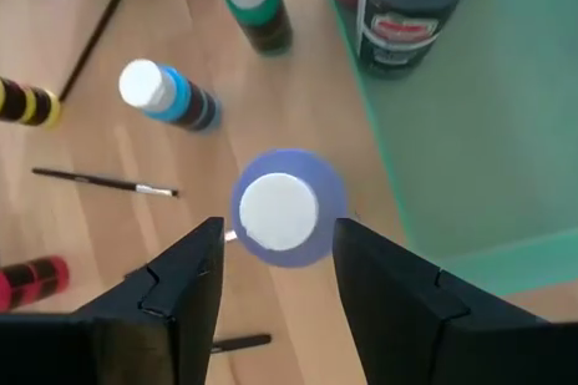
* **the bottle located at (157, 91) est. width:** 3.0 cm
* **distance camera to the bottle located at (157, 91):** 22.5 cm
